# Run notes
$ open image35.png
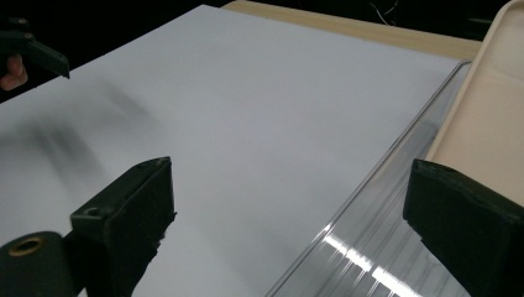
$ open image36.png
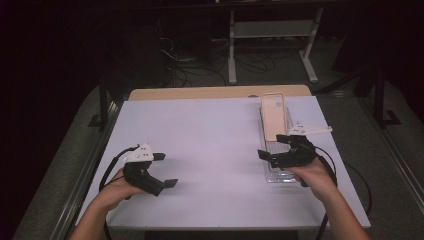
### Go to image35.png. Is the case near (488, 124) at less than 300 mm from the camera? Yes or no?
yes

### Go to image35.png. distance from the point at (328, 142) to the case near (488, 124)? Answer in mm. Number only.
123

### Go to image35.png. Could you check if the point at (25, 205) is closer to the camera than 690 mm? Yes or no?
yes

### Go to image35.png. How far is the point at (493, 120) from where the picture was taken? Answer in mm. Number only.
184

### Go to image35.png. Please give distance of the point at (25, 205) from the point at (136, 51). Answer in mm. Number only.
324

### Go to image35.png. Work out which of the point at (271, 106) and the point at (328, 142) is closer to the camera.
point at (328, 142)

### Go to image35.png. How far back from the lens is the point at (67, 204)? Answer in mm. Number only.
280

